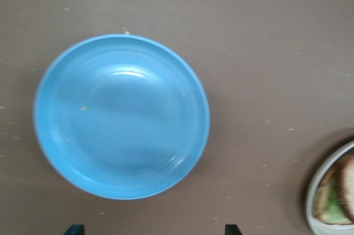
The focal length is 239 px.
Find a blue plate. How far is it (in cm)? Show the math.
Position in the image: (121, 115)
Edge pixels: (35, 129), (208, 104)
Size in pixels = sqrt((208 - 35)**2 + (129 - 104)**2) = 175 px
True size ~ 19.9 cm
Depth = focal length * true size / size in pixels = 239 * 19.9 / 175 = 27.2 cm
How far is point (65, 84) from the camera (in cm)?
26.5
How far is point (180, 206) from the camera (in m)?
0.35
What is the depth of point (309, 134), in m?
0.34
